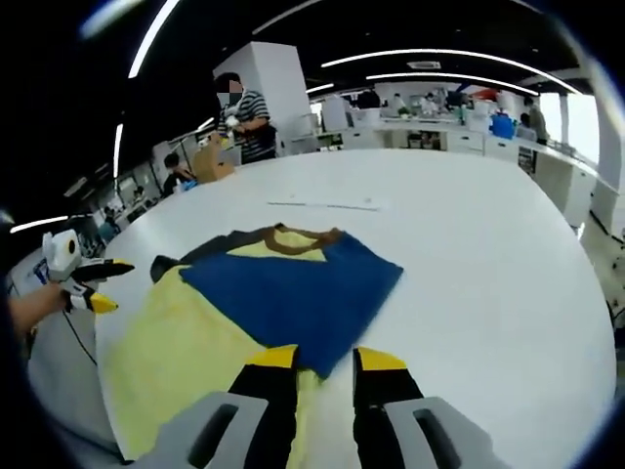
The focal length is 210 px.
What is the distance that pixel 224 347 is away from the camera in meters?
0.182

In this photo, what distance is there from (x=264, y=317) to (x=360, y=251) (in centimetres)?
14.5

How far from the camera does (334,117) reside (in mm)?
2066

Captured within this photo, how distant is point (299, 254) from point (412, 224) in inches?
7.09

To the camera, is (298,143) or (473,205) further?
(298,143)

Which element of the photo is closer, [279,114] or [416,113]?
[279,114]

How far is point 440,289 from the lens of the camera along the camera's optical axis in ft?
0.613

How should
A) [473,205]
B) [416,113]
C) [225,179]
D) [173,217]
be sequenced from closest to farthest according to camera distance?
[473,205] < [173,217] < [225,179] < [416,113]

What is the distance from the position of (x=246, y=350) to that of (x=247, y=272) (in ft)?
0.382

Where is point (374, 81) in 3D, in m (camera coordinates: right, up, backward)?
(1.410, 4.695, -4.161)

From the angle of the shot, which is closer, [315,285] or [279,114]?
[315,285]

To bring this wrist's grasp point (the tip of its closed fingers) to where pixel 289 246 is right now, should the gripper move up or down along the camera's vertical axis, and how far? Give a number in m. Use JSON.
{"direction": "up", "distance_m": 0.063}

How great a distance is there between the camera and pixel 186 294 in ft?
0.839

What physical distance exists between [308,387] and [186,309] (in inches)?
8.20

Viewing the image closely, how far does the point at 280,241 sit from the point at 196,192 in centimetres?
95.2

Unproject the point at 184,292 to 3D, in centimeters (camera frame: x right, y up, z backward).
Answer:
(-21.2, -6.3, -26.0)

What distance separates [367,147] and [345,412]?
2367 mm

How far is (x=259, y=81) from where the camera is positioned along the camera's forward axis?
2.043m

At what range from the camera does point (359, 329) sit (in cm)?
17.1

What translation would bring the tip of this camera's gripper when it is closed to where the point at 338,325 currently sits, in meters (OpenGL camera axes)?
(0.002, -0.011, -0.048)

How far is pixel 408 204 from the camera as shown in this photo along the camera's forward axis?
13.97 inches

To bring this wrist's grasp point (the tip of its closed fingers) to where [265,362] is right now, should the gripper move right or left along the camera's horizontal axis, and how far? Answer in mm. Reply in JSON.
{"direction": "left", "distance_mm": 38}

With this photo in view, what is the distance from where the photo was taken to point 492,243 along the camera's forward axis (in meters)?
0.219

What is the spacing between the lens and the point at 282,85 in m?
2.338

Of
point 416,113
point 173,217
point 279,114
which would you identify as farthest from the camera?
point 416,113

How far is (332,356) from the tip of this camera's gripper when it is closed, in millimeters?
42

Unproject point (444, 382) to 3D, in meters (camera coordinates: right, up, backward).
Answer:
(0.091, -0.098, -0.113)
